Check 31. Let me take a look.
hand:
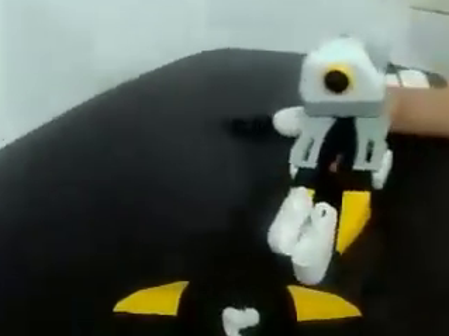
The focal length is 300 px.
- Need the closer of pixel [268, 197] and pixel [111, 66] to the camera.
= pixel [268, 197]
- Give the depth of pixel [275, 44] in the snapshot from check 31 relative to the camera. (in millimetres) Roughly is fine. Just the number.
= 811
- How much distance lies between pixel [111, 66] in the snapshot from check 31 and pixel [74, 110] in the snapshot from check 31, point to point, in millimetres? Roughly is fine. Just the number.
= 154
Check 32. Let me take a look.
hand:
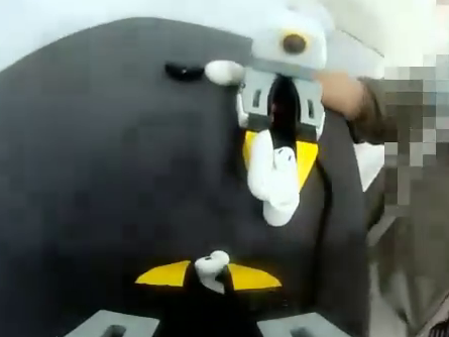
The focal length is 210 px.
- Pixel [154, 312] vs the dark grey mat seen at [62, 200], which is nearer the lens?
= pixel [154, 312]
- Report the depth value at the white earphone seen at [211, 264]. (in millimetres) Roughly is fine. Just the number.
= 115
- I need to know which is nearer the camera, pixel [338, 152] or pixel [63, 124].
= pixel [63, 124]
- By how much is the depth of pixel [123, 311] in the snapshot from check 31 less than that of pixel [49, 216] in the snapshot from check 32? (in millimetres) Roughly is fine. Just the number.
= 27
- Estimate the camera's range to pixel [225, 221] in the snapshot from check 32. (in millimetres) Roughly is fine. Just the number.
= 150
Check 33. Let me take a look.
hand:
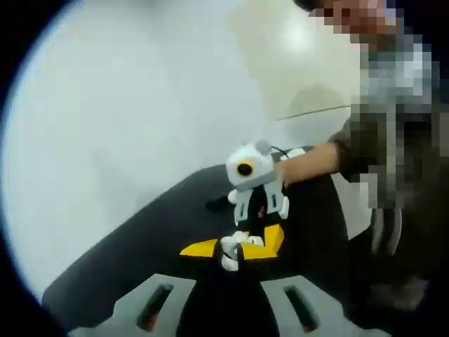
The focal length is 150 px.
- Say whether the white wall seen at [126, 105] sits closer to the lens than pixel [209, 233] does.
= No
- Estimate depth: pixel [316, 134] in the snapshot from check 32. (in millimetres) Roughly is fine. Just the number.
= 183
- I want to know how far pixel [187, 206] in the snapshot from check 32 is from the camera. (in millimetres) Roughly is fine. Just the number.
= 151
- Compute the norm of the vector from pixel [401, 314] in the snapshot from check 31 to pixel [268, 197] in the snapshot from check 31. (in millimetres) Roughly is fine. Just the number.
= 161
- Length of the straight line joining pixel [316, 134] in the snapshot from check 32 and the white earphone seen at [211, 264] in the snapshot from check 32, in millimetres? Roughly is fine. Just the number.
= 143
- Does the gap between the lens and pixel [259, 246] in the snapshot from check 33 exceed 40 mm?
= Yes
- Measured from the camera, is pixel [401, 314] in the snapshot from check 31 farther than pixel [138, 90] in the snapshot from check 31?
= No
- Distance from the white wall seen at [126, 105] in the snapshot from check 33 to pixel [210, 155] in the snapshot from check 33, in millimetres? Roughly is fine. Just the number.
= 579
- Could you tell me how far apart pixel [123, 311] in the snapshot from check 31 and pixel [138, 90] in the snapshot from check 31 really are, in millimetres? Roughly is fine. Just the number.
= 591
